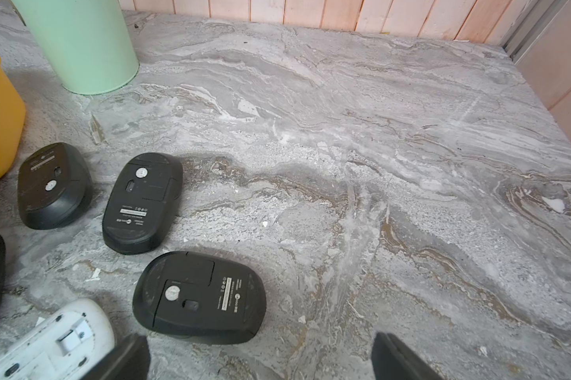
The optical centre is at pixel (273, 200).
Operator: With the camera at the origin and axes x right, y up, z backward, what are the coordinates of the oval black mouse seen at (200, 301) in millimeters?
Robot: (-45, -71, -192)
